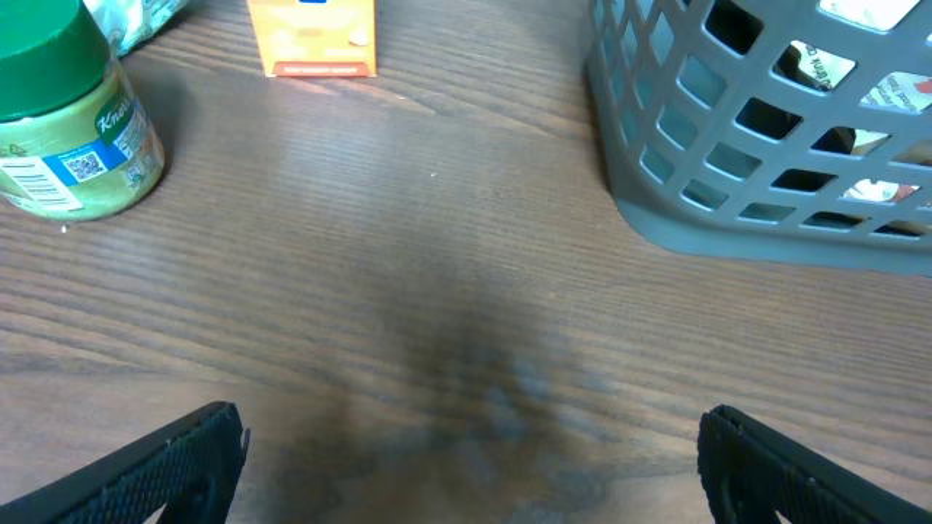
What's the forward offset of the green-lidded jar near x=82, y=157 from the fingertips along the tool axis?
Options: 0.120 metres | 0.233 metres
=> 0.120 metres
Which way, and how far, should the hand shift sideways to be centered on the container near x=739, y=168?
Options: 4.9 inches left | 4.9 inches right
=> 4.9 inches right
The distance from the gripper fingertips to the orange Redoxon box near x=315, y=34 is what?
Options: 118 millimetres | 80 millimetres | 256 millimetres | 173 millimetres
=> 256 millimetres
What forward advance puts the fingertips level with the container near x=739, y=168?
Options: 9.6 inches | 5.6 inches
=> 5.6 inches
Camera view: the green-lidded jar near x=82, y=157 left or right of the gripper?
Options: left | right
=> left
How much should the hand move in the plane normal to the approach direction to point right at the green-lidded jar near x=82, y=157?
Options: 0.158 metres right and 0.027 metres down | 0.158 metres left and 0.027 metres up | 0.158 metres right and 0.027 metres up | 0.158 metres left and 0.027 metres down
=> 0.158 metres left and 0.027 metres up
